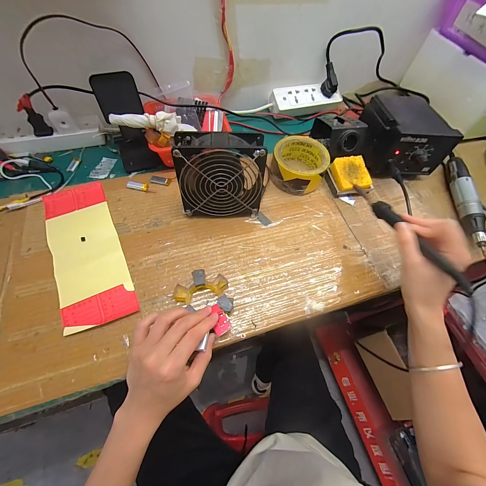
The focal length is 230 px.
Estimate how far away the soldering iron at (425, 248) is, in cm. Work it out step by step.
Edge pixels: (354, 184), (471, 293)
Physical span across the line of sight ≈ 20.6 cm
Span in pixels = √((471 − 354)² + (293 − 184)²) = 160 px
Distance from the camera = focal length × physical span ÷ span in pixels = 230 × 20.6 ÷ 160 = 29.6 cm
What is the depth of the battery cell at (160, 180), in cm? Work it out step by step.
Edge pixels: (150, 178), (170, 182)
Physical span across the line of sight ≈ 3.7 cm
Span in pixels = √((170 − 150)² + (182 − 178)²) = 20 px
Distance from the camera = focal length × physical span ÷ span in pixels = 230 × 3.7 ÷ 20 = 42.5 cm
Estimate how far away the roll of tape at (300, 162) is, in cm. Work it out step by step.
Edge pixels: (271, 162), (330, 162)
Physical span across the line of sight ≈ 10.6 cm
Span in pixels = 330 − 271 = 59 px
Distance from the camera = focal length × physical span ÷ span in pixels = 230 × 10.6 ÷ 59 = 41.3 cm
